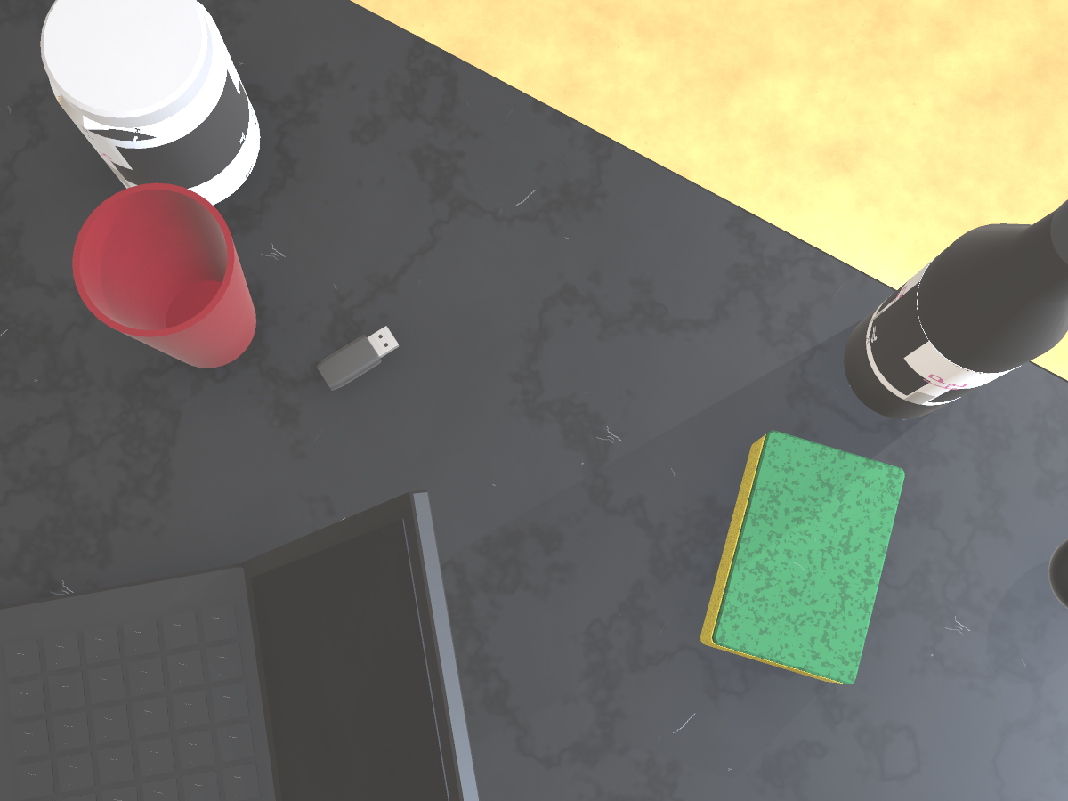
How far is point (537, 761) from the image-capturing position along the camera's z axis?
2.026 ft

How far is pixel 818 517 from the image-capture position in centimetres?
60.4

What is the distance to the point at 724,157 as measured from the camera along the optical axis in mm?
1327

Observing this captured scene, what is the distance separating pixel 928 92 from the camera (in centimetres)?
135.0

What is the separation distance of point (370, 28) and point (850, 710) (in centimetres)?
44.0

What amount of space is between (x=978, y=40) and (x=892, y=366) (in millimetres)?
909

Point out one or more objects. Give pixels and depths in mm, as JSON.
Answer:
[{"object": "plug", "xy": [356, 358], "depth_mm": 643}, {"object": "sponge", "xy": [804, 557], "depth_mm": 600}]

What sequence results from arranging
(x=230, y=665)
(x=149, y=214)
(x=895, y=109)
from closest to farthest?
(x=149, y=214)
(x=230, y=665)
(x=895, y=109)

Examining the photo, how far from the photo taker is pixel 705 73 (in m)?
1.34

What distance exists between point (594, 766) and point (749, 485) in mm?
158

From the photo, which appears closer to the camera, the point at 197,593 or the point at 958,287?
the point at 958,287

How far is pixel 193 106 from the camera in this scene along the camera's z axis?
0.57 m

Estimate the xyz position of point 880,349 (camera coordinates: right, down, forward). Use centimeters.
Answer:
(16.6, -2.4, 60.1)

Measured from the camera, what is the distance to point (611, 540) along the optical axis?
0.64 meters

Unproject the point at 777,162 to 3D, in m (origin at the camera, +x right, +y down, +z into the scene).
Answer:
(0.257, -0.252, 1.328)

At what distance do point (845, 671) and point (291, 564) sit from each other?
263mm

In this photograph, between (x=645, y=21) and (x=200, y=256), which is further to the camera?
(x=645, y=21)

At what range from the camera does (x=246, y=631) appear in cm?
61.3
